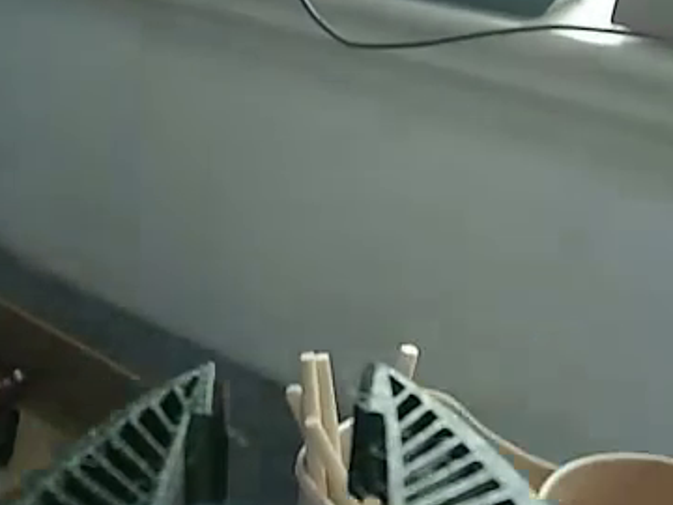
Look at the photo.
Input: the depth at pixel (501, 43)? No need to be exact.
Output: 39 cm.
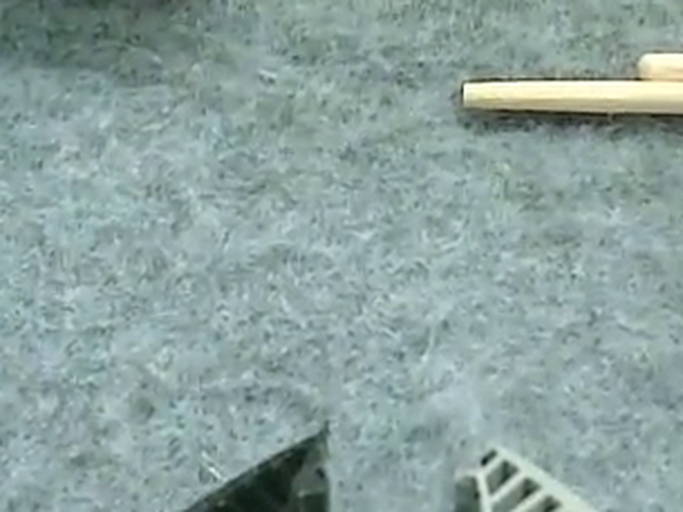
Input: the depth at pixel (128, 466)? No need to be exact.
Output: 17 cm.
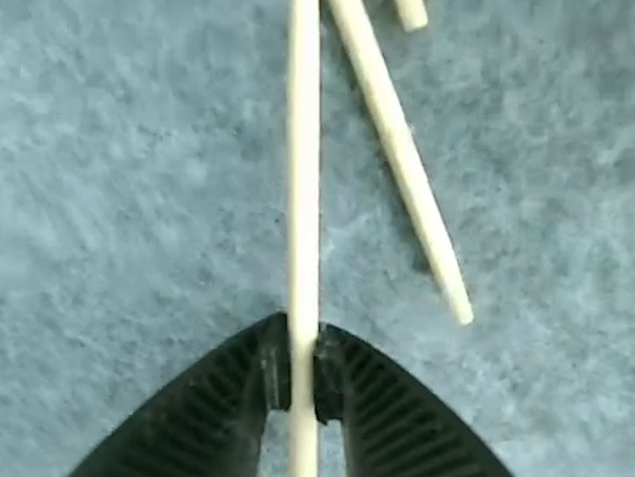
Input: the depth at pixel (106, 190)? No need to be exact.
Output: 12 cm.
